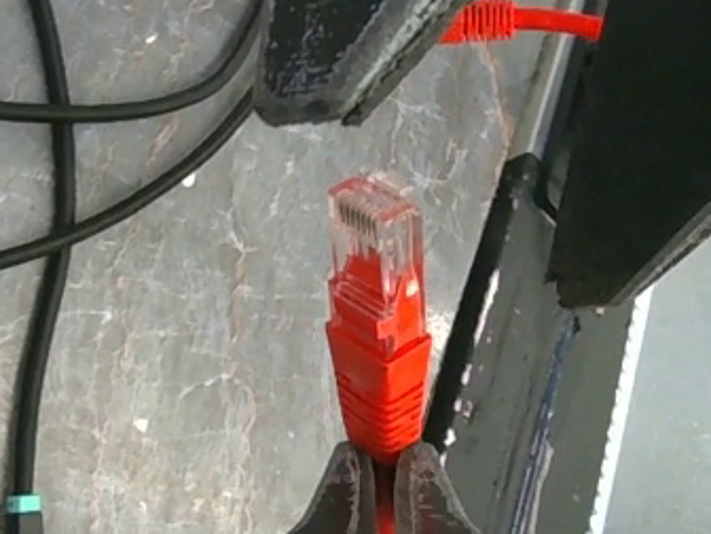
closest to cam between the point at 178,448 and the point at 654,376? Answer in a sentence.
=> I'd say the point at 178,448.
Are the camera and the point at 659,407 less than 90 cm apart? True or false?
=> True.
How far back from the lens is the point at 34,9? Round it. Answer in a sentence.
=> It's 33 cm away.
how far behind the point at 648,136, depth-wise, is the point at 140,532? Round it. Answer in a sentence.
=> I'd say 19 cm.
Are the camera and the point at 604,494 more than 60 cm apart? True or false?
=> False.
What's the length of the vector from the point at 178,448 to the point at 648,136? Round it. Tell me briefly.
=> Around 25 cm.
